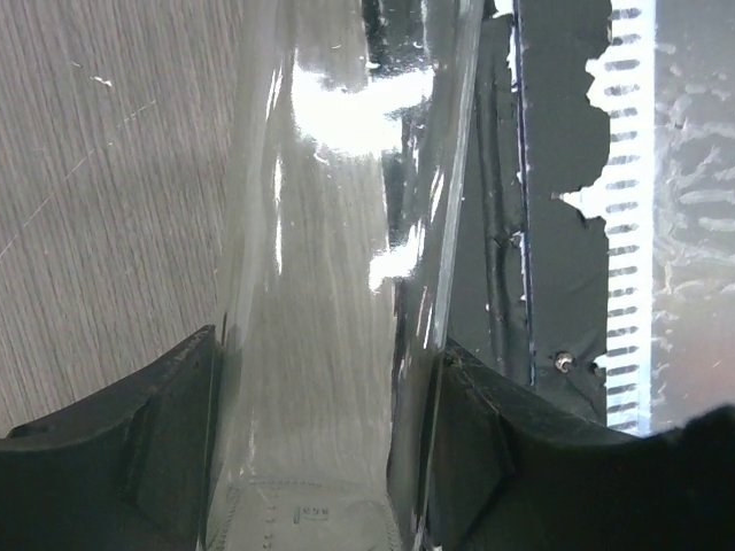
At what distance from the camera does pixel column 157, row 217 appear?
0.216 m
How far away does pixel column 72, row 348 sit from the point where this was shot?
0.220 m
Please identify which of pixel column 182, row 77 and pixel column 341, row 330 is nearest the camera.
pixel column 182, row 77
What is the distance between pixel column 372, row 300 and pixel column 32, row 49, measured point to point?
0.185 m
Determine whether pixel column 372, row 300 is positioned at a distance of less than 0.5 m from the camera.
yes
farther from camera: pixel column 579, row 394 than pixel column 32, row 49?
yes
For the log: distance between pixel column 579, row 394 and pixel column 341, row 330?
0.132 m
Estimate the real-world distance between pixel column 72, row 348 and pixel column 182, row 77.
0.133 m
